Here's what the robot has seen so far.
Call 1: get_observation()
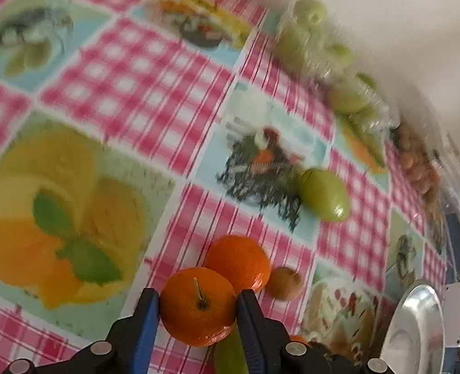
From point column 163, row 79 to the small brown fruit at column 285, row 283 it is 7.1 in.
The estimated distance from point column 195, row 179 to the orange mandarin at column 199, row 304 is 4.1 in.
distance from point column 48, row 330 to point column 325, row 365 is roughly 5.5 in
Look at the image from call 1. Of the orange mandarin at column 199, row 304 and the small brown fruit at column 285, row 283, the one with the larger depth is the small brown fruit.
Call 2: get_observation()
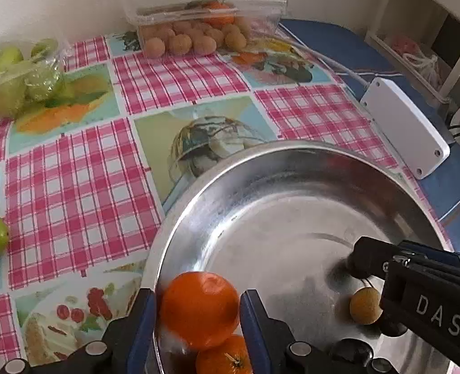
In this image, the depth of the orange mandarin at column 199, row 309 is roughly 4.3 in.
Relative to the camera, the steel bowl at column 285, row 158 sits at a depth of 7.8 in.
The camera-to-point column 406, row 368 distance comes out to 5.8 in.
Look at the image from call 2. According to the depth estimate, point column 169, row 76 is 10.8 in from the camera.
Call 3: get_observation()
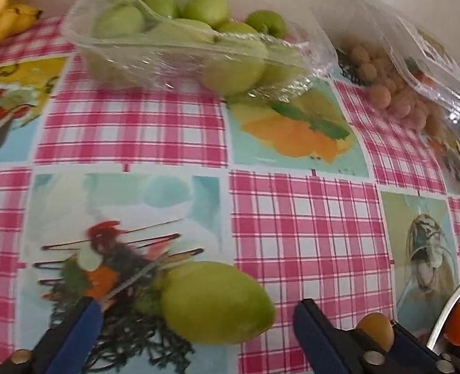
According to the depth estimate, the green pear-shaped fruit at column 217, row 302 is 4.2 in from the camera.
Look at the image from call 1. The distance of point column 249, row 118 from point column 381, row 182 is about 8.2 in.
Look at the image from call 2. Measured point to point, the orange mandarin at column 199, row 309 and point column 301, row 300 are 3.6 in apart.
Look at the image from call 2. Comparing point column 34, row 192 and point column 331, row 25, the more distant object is point column 331, row 25.
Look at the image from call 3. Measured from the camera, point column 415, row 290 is 7.0 in away.
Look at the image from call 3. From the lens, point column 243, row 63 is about 6.7 in away.
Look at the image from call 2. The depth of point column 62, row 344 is 5.1 in.
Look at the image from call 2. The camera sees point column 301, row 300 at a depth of 6.8 in.
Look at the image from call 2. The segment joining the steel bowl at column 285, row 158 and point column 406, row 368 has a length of 7.5 in.
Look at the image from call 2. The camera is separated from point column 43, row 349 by 4.9 in.
